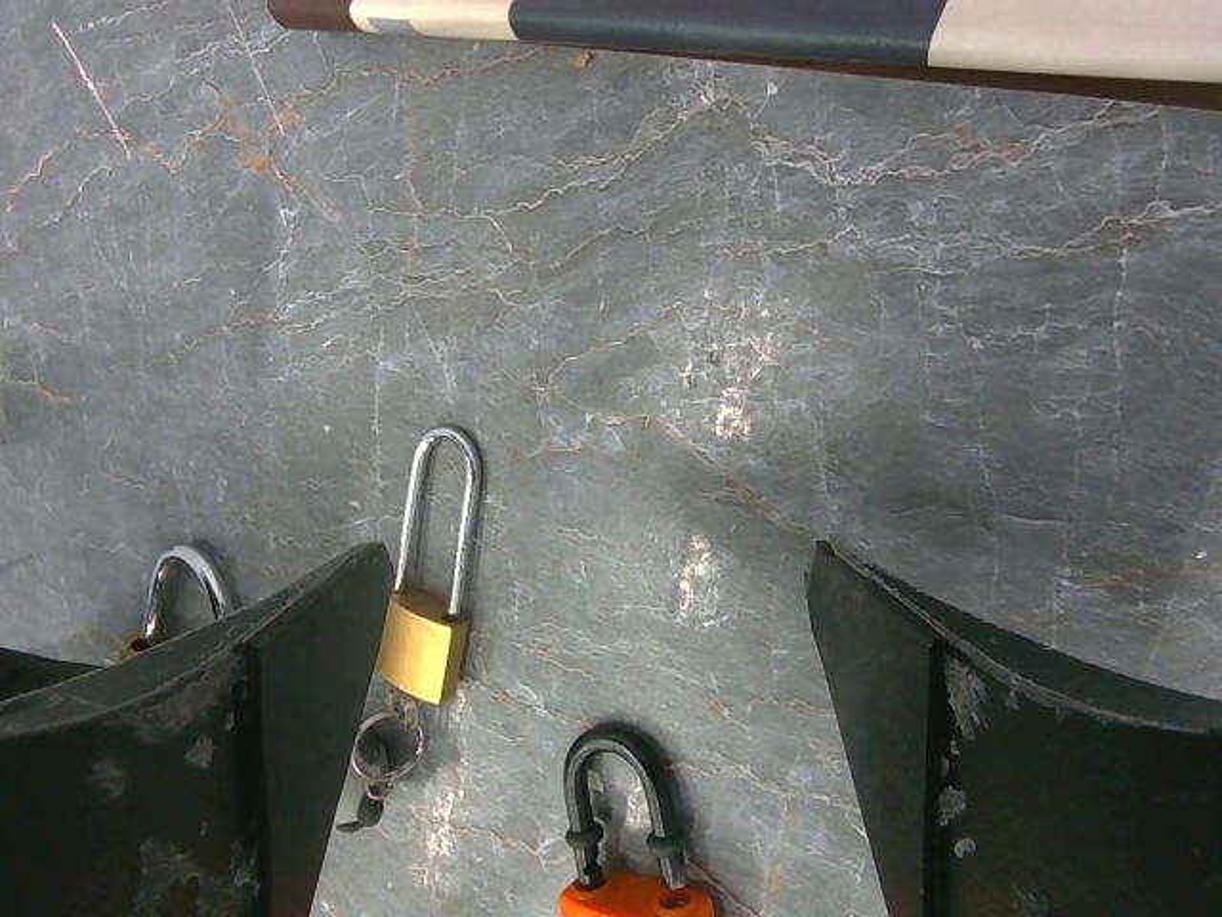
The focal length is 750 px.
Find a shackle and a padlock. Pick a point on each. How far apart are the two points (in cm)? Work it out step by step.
Shackle: pixel (447, 434), depth ≈ 21.4 cm
Padlock: pixel (422, 658), depth ≈ 21.7 cm
Offset across the image ≈ 6.6 cm
Depth offset = 21.7 - 21.4 = 0.3 cm
Straight-line distance = sqrt(offset across the image^2 + depth offset^2) = sqrt(6.6^2 + 0.3^2) = 6.6 cm
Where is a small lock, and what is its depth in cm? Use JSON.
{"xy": [180, 554], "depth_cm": 29.6}
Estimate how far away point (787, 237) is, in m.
0.157
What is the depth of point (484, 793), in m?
0.231
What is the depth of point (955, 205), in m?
0.140
